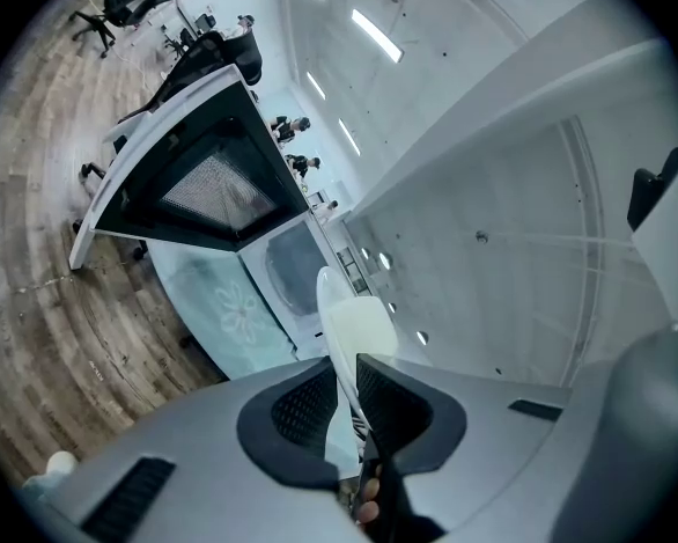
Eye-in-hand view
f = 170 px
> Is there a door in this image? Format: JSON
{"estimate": true}
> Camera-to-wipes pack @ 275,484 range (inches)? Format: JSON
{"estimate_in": null}
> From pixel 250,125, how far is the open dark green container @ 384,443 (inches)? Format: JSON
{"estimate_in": null}
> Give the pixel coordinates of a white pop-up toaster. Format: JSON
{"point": null}
